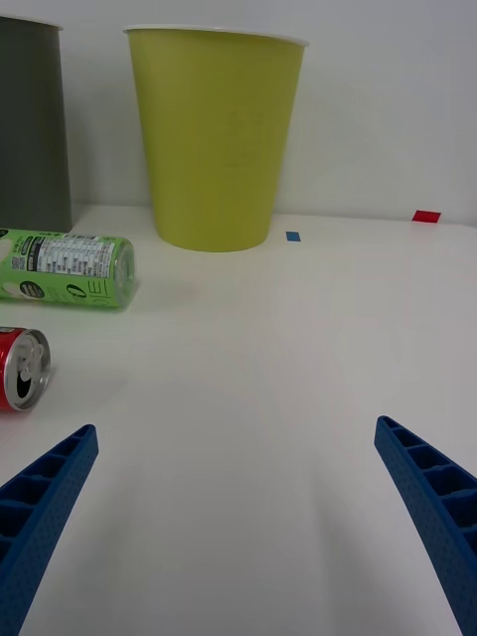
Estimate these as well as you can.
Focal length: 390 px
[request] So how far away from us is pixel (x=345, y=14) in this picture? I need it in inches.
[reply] About 19.9 inches
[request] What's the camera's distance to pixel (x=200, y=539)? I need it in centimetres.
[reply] About 19.2 centimetres
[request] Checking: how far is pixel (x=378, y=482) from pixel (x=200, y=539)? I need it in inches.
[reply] About 4.2 inches
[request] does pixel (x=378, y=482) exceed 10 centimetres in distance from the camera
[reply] Yes
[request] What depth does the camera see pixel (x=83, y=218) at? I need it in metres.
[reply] About 0.576 metres
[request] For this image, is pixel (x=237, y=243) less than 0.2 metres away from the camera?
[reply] No
